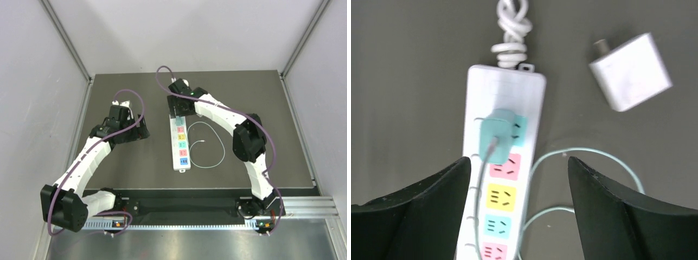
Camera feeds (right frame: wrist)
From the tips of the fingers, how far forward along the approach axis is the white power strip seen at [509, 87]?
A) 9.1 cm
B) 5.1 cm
A)
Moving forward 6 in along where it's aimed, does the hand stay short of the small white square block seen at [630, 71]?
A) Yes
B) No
B)
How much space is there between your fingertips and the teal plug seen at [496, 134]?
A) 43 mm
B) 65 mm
A)
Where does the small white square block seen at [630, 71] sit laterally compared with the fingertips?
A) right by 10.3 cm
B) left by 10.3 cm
A)
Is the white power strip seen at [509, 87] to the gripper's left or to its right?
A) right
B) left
B)
